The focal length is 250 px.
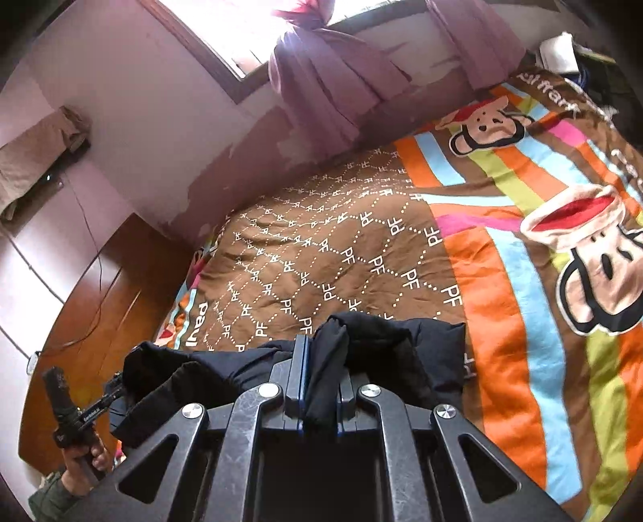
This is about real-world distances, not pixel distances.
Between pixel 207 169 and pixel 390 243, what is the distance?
39.04 inches

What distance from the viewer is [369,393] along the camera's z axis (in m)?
0.079

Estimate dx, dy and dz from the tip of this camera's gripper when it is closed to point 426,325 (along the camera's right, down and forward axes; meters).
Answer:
(0.111, 0.012, 0.105)

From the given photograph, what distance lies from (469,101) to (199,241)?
5.008ft

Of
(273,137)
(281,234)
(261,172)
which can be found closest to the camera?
(281,234)

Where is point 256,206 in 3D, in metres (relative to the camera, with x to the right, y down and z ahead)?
(-0.233, -0.277, 0.899)

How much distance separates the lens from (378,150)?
71.0cm

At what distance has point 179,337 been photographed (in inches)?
29.06

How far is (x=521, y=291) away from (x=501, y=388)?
12.0 centimetres

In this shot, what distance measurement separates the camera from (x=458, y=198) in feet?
1.237

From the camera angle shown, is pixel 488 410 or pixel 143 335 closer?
pixel 488 410

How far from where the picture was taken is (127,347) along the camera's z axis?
0.833 m

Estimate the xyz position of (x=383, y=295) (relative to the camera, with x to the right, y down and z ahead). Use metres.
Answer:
(0.099, 0.025, 0.365)

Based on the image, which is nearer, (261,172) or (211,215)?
(261,172)

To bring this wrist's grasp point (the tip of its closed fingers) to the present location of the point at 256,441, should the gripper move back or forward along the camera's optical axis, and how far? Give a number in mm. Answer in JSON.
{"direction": "back", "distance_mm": 73}

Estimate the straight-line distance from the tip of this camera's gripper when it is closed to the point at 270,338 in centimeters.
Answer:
35.9

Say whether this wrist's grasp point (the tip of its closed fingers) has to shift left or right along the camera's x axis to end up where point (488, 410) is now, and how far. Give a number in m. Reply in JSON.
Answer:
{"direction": "right", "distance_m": 0.176}

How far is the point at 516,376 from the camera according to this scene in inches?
7.17

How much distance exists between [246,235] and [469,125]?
83.2 centimetres

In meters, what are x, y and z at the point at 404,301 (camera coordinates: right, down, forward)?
(0.122, 0.033, 0.332)

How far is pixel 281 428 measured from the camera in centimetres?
6.7

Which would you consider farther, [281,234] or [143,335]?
[143,335]

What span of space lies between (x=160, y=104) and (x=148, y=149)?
0.250m

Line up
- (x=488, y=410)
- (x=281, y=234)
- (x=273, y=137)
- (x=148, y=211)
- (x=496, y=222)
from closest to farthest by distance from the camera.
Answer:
(x=488, y=410)
(x=496, y=222)
(x=281, y=234)
(x=273, y=137)
(x=148, y=211)

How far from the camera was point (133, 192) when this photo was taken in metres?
1.056

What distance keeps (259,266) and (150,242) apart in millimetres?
921

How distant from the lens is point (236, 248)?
800mm
